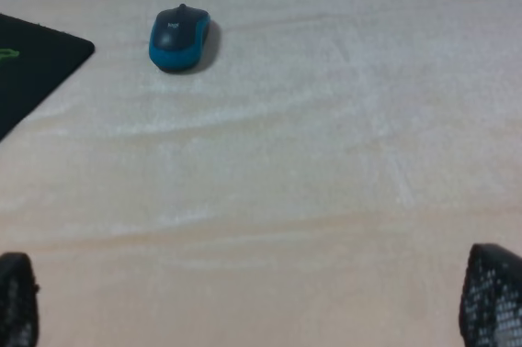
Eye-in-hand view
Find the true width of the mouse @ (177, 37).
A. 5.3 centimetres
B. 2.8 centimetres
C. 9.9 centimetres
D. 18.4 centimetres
A. 5.3 centimetres
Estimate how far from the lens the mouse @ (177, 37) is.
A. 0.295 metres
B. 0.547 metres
B. 0.547 metres
